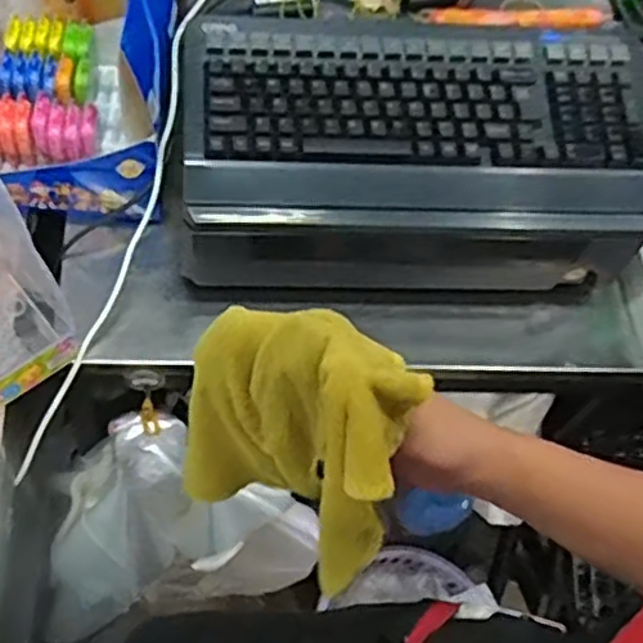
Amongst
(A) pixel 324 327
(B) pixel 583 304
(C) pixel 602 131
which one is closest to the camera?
(A) pixel 324 327

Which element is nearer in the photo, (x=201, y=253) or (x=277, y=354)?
(x=277, y=354)

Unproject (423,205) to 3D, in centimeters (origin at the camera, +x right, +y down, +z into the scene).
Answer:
(8.1, -9.4, 68.2)

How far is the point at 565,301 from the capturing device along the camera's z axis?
0.796 metres

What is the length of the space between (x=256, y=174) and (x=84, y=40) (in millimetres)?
235

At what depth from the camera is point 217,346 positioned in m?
0.442

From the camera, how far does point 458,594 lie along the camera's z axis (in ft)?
3.967

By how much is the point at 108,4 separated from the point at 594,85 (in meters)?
0.459

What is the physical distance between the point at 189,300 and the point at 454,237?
24.2cm

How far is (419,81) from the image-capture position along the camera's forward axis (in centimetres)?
70.0

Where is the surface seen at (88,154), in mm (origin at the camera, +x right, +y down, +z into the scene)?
(-212, -148, 697)

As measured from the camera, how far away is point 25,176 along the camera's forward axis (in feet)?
2.306

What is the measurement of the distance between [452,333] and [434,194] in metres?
0.157

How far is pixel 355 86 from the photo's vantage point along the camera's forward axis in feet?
2.259

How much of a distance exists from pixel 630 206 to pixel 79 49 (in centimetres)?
50.6

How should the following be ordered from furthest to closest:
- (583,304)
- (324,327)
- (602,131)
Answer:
(583,304), (602,131), (324,327)

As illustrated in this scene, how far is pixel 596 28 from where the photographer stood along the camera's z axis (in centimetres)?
76.1

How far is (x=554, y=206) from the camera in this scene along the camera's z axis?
695mm

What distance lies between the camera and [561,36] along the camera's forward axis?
749mm

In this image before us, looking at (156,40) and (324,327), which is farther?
(156,40)

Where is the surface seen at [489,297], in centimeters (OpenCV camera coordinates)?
(15.1, -1.8, 75.8)

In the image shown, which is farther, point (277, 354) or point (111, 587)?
point (111, 587)

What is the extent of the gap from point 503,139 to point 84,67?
0.371 metres
